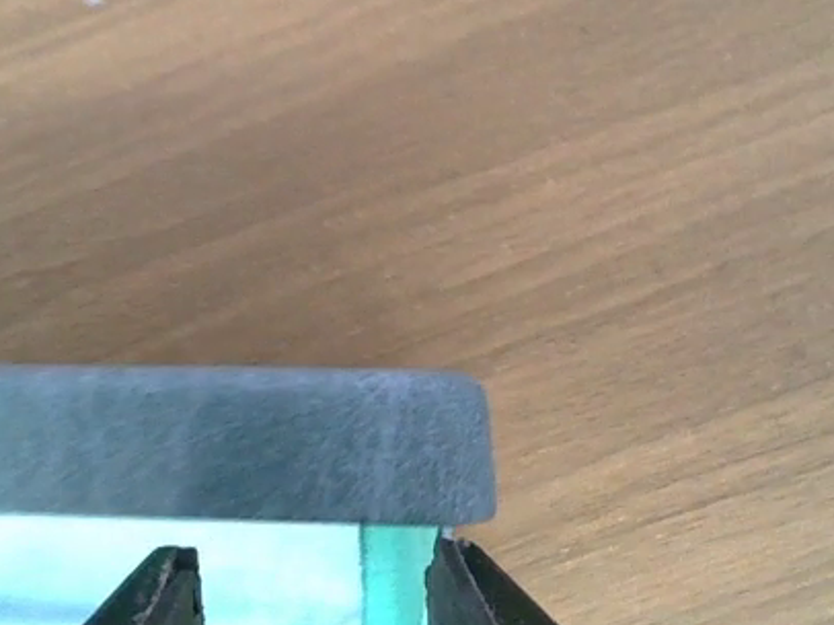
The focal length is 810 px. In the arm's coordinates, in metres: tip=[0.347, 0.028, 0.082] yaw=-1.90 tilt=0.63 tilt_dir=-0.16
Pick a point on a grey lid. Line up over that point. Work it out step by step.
Grey lid: at (323, 445)
Where the gripper would land: (355, 531)
Gap right in the picture ~ 0.002 m
Gap up in the picture ~ 0.018 m
Picture right, in the arm's axes = (cos(yaw), sin(yaw)) = (cos(-1.90), sin(-1.90)) = (-0.323, -0.946)
Picture up, in the arm's axes = (-sin(yaw), cos(yaw)) = (0.946, -0.323)
Move = gap right * picture right + gap up * picture up = 0.002 * (-0.323, -0.946) + 0.018 * (0.946, -0.323) = (0.016, -0.008) m
Goal = tip + move = (0.347, 0.028) + (0.016, -0.008) = (0.363, 0.020) m
Distance to move = sqrt(0.016**2 + (-0.008)**2) = 0.018 m
Lined up before moving (within 0.02 m)? 0.018 < 0.02, so yes
